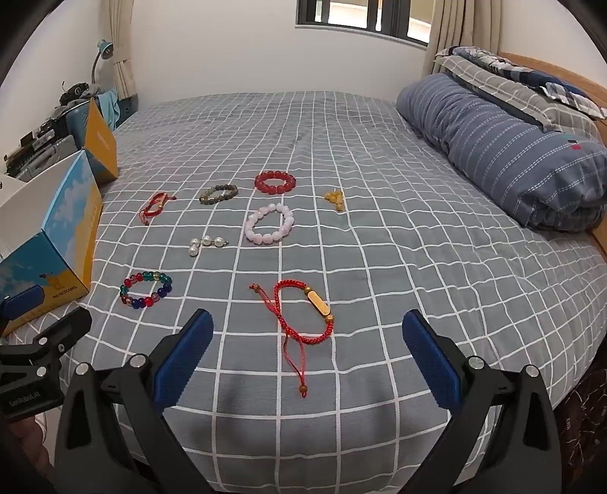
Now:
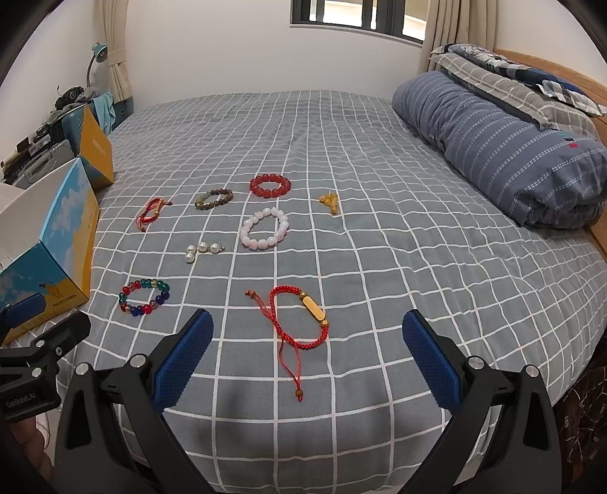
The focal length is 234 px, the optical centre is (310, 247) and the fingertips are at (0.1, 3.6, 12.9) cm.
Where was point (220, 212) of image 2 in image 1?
[224, 207]
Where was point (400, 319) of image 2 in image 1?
[401, 318]
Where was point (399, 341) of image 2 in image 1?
[401, 340]
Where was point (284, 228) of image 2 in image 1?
[289, 223]
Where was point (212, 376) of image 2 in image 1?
[214, 370]
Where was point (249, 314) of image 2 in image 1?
[252, 308]
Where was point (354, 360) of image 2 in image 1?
[358, 356]
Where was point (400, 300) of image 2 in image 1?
[405, 296]
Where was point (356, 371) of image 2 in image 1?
[361, 367]
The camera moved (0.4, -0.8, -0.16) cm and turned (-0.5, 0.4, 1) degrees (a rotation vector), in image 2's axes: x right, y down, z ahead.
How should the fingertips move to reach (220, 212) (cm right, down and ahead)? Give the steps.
Match in image 1: (224, 207)
Lens distortion: small
Corrected for the turn = (224, 207) rotated by (0.5, -0.4, -1) degrees = (221, 206)
Shift in y = 206 − 212 = -6 px, too small to triangulate
Estimated depth ≈ 32.5 cm
Right of the camera ≈ -13.3 cm
Down from the camera ≈ -5.2 cm
Offset = (right, down, depth) − fingertips = (-13.3, -5.2, 32.5) − (0.1, 3.6, 12.9) = (-13.4, -8.8, 19.6) cm
Between the fingers? no
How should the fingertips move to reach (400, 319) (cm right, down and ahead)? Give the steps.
Match in image 1: (401, 318)
Lens distortion: small
Corrected for the turn = (401, 318) rotated by (0.5, -0.4, -1) degrees = (400, 314)
Shift in y = 314 − 319 = -5 px, too small to triangulate
Estimated depth ≈ 21.7 cm
Right of the camera ≈ 9.2 cm
Down from the camera ≈ 7.3 cm
Offset = (right, down, depth) − fingertips = (9.2, 7.3, 21.7) − (0.1, 3.6, 12.9) = (9.1, 3.7, 8.8) cm
Between the fingers? no
